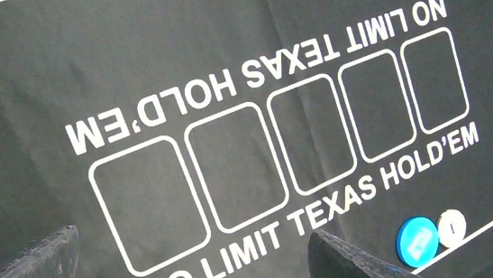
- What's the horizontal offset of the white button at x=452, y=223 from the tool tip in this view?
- Looks like 0.269 m to the right.
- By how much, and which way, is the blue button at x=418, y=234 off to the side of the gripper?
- Maybe 0.222 m to the right.
